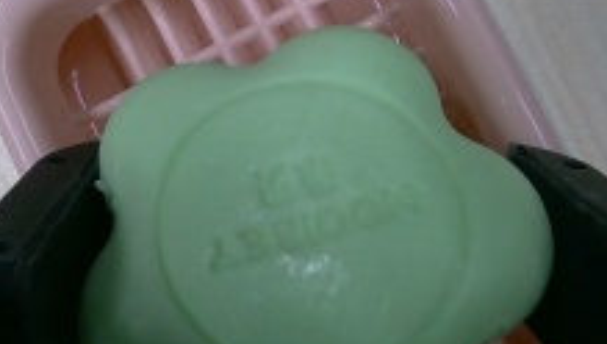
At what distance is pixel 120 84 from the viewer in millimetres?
110

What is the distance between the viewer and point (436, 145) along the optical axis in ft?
0.240

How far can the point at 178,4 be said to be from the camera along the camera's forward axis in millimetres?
108

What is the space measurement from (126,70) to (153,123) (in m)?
0.039

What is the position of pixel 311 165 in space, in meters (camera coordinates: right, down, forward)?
(0.001, -0.001, 0.069)

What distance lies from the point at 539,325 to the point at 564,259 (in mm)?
12

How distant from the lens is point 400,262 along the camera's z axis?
0.069 metres

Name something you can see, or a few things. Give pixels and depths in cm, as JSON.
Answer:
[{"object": "green flower-shaped soap", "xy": [311, 262], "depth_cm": 6.8}, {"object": "slatted pink soap dish", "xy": [76, 12], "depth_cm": 9.9}]

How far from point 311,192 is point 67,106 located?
0.057m

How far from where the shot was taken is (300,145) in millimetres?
70

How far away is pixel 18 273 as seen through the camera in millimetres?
62

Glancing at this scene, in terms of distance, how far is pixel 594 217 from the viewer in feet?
0.258

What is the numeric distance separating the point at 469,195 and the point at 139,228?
0.039 metres

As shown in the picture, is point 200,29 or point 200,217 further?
point 200,29

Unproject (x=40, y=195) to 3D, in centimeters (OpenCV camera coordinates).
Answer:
(-3.4, 0.3, 7.4)

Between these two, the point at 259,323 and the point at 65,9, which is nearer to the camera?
the point at 259,323

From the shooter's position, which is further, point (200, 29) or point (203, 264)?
point (200, 29)

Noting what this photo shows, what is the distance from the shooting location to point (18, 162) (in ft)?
0.314
